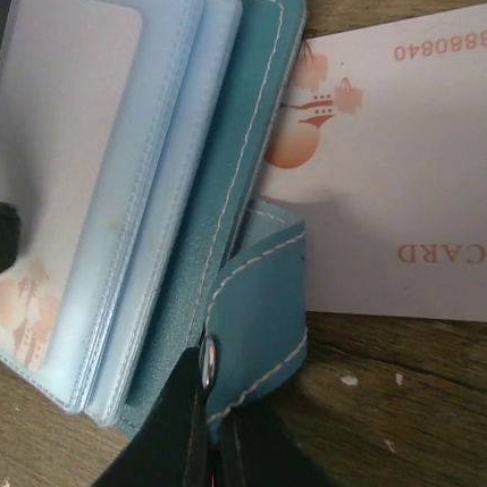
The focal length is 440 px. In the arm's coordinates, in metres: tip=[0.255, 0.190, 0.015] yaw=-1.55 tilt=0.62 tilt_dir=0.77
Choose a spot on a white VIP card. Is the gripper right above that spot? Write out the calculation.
White VIP card: pixel (419, 149)
Going straight down, the gripper lands at: (220, 368)
Offset right in the image: about 0.040 m
Offset up in the image: about 0.046 m
Image right, in the arm's axes = (cos(yaw), sin(yaw)) = (cos(-1.55), sin(-1.55)) = (0.021, -1.000)
Image up, in the arm's axes = (-sin(yaw), cos(yaw)) = (1.000, 0.021)
Move = offset right * image right + offset up * image up = 0.040 * (0.021, -1.000) + 0.046 * (1.000, 0.021) = (0.047, -0.039) m
Goal = tip + move = (0.255, 0.190) + (0.047, -0.039) = (0.302, 0.151) m
Length of the move = sqrt(0.047^2 + (-0.039)^2) = 0.061 m
Lined up (within 0.02 m)? 0.061 >= 0.02, so no
